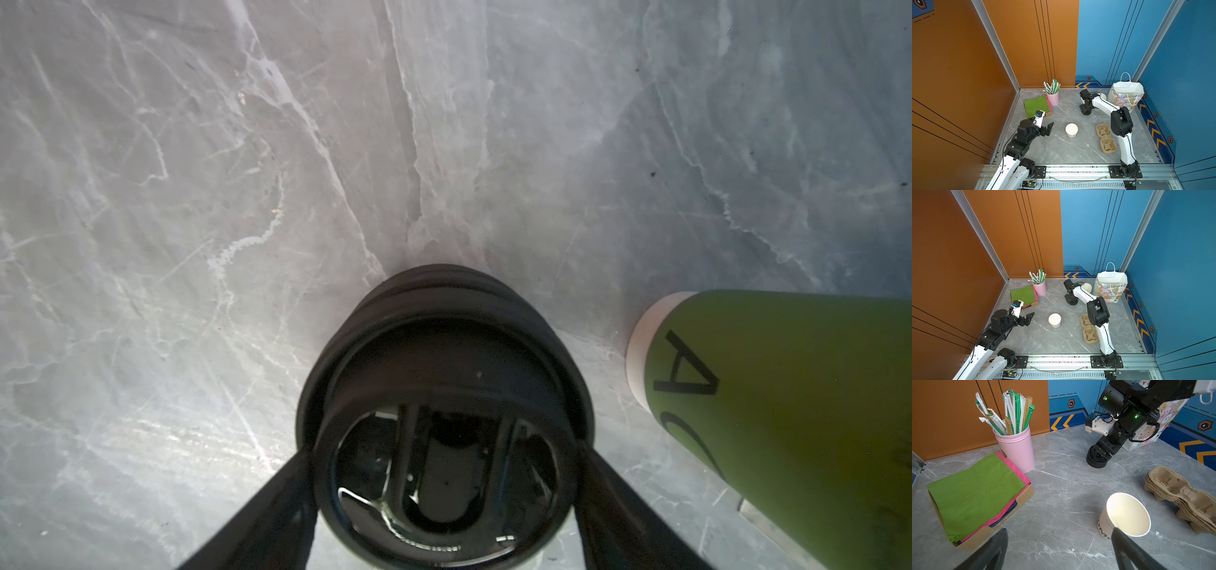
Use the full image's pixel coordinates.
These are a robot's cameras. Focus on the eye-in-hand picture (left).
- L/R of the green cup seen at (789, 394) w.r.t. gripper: Right
